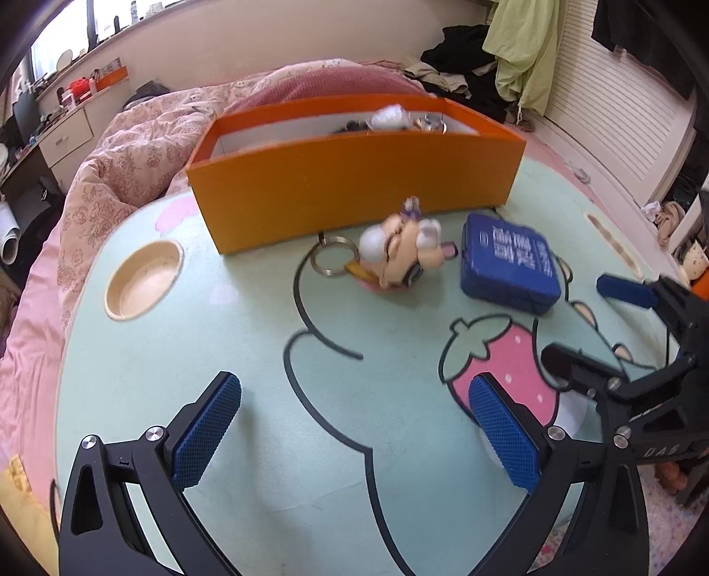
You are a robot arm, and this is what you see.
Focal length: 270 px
How far off is the spot at pixel (522, 339) from whoever took this picture in centimetres?
The spot at pixel (522, 339) appears at a camera distance of 13.4 cm.

The spot at pixel (430, 124) is less than 60 cm from camera, true? Return a boolean.
True

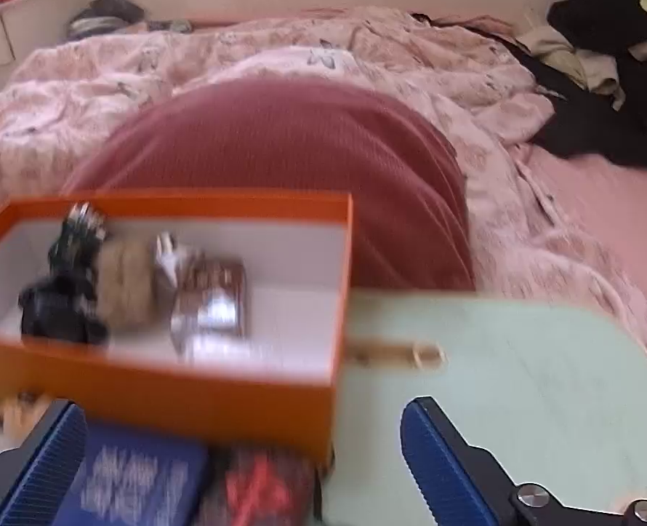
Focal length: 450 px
How far off is the spot at pixel (575, 329) from whoever took this picture in centimetres?
The spot at pixel (575, 329) appears at a camera distance of 25.2 cm.

The spot at pixel (410, 385) is less than 10 cm from camera, true? Return a boolean.
False

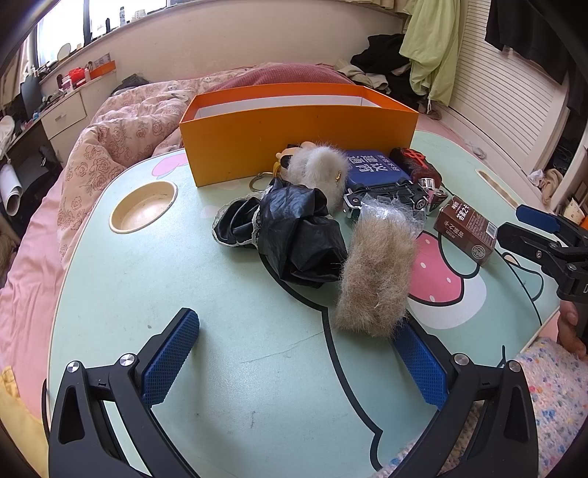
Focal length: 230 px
How far off is the spot at pixel (264, 223) from whoever took this picture in centimetres?
The spot at pixel (264, 223) appears at a camera distance of 11.8 cm.

The spot at pixel (464, 190) is less than 10 cm from camera, true? Return a boolean.
False

